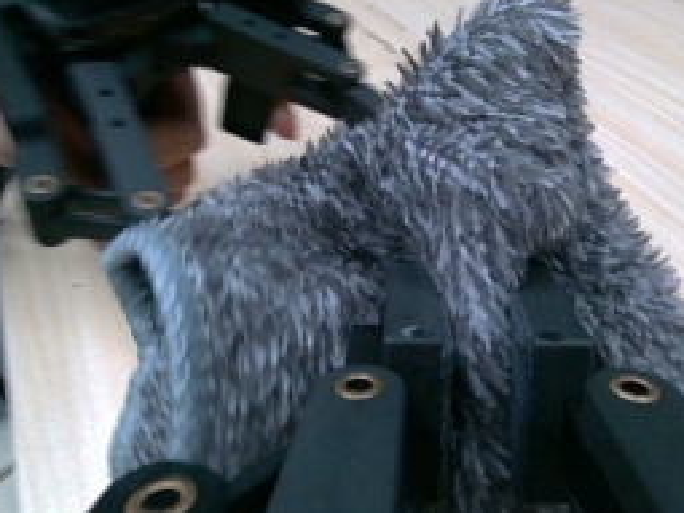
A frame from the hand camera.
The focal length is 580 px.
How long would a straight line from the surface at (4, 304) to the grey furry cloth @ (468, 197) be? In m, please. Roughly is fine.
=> 0.26m.
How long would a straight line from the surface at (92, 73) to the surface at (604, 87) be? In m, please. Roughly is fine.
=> 0.30m.
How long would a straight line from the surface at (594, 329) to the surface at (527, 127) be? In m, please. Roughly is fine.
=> 0.04m.
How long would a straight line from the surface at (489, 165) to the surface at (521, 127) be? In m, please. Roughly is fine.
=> 0.01m.
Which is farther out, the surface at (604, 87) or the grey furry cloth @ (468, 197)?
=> The surface at (604, 87).
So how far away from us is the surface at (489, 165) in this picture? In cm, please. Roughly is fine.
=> 9cm.
